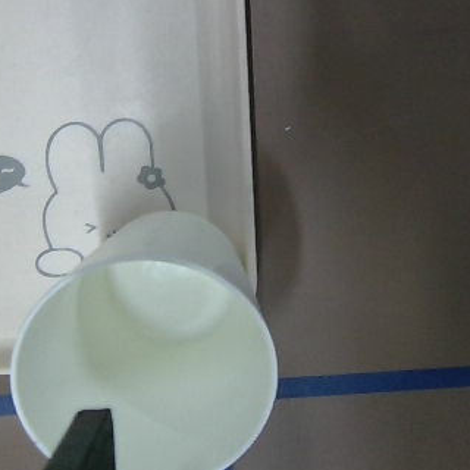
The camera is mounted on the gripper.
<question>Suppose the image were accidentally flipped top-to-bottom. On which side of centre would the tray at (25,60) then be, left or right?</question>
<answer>left</answer>
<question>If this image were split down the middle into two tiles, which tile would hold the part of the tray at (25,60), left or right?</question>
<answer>left</answer>
